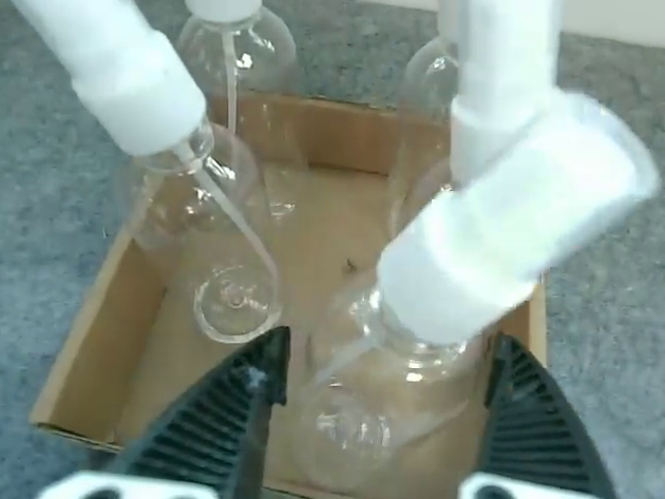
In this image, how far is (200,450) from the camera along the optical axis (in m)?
0.084

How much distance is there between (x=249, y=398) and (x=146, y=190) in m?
0.061

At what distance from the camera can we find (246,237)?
151 mm

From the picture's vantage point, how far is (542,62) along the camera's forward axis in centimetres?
8.8

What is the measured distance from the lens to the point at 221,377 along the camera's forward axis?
0.327ft

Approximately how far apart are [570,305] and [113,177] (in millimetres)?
224

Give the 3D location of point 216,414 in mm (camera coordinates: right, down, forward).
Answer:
(-22, 32, 92)

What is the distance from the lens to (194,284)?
0.162 m

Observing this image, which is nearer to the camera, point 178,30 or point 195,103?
point 195,103

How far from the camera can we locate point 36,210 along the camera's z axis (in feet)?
0.759

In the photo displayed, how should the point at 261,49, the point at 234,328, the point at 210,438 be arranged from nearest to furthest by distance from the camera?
the point at 210,438, the point at 261,49, the point at 234,328

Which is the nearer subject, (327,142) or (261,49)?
(261,49)

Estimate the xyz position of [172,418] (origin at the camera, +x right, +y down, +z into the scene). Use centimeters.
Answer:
(-2.9, 3.1, 8.8)

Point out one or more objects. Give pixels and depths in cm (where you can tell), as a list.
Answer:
- box (87, 357): 15.8 cm
- clear bottle (387, 403)

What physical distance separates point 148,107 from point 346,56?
0.678 feet

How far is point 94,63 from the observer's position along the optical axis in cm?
9.2

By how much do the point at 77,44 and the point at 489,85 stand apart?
77 millimetres

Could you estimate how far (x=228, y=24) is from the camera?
0.469 ft
